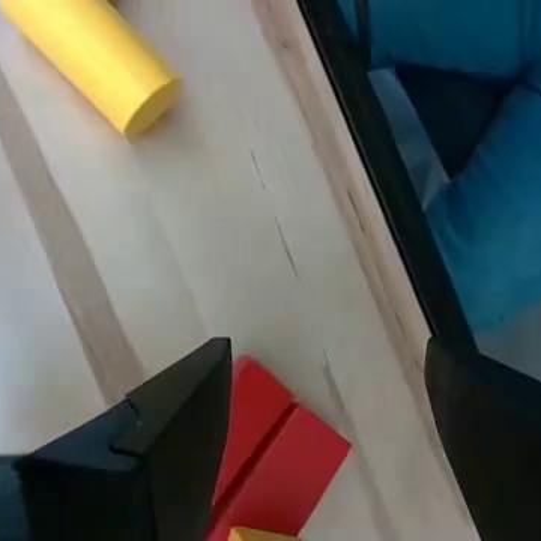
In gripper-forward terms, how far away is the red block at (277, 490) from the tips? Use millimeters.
52 millimeters
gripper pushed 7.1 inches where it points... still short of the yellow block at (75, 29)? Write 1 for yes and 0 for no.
0
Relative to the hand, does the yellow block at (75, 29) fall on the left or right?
Left
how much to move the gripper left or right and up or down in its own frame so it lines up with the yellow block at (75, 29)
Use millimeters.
78 millimeters left and 78 millimeters up
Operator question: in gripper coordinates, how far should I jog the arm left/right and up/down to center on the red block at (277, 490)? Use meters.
0.011 meters left and 0.087 meters down
